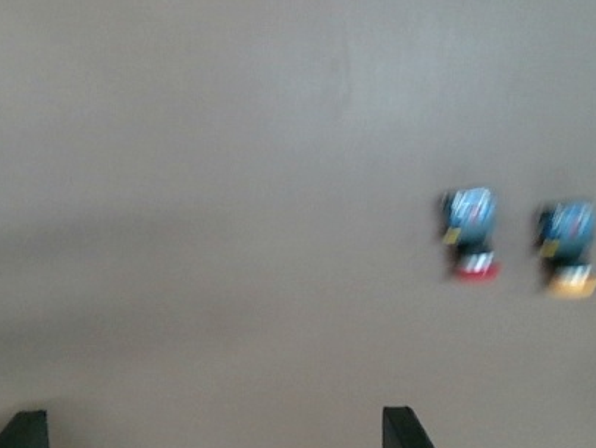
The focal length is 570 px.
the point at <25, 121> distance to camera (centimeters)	47.3
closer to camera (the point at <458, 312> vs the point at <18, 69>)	point at <18, 69>
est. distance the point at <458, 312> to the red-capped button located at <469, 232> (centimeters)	8.3
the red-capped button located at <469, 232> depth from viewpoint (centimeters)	50.5
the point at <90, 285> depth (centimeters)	49.9
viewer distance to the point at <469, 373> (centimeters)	55.2
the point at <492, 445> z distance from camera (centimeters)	56.6
